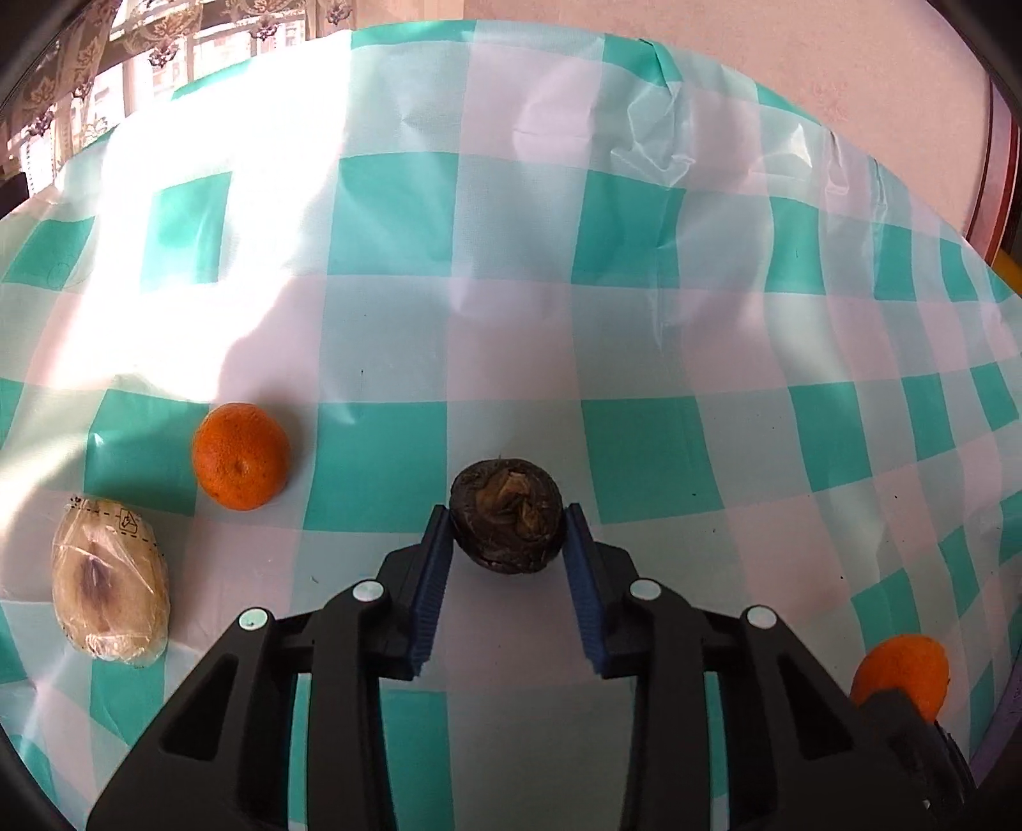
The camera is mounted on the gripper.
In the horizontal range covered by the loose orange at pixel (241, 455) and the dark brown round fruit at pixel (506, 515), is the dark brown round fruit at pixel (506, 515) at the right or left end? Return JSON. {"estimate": "right"}
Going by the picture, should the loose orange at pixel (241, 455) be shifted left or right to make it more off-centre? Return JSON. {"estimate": "left"}
